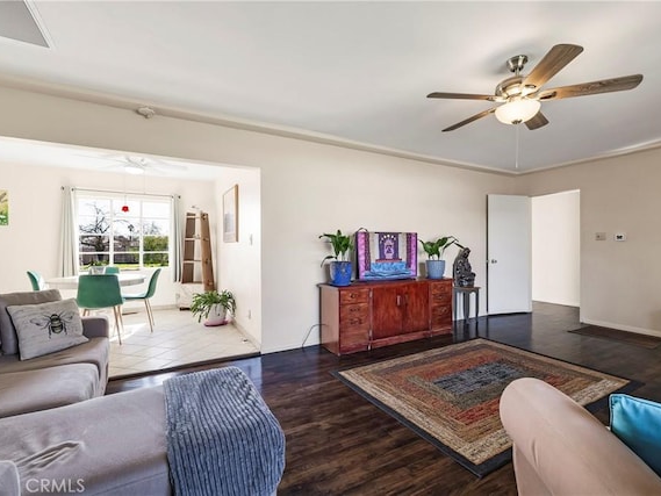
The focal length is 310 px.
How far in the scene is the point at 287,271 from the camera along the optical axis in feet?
12.1

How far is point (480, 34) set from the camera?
6.18 ft

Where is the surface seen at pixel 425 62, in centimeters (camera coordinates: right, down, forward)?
(68, -131, 219)

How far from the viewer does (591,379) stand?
2708 mm

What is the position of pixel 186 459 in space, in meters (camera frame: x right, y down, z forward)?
(-0.50, 0.74, 1.11)

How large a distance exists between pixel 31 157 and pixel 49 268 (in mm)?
1753

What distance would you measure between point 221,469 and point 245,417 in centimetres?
19

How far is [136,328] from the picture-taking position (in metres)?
4.66

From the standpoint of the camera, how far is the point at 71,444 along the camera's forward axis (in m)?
1.15

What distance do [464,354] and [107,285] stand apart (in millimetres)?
4223

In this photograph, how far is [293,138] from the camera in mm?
3673

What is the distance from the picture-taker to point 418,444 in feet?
6.33

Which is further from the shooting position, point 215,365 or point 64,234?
point 64,234

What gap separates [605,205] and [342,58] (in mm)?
4654

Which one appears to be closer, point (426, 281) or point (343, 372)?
point (343, 372)

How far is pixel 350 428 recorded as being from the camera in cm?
212

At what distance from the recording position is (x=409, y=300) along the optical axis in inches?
156

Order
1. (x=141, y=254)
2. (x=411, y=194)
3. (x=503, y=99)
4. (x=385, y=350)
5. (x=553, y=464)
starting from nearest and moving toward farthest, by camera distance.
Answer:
(x=553, y=464)
(x=503, y=99)
(x=385, y=350)
(x=411, y=194)
(x=141, y=254)

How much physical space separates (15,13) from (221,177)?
153 inches

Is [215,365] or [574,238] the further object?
[574,238]

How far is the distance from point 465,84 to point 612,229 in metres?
3.71

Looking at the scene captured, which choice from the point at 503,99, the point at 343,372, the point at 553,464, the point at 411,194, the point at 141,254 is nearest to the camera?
the point at 553,464

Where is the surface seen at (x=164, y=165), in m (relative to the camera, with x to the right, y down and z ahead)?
(-2.60, -1.30, 4.99)
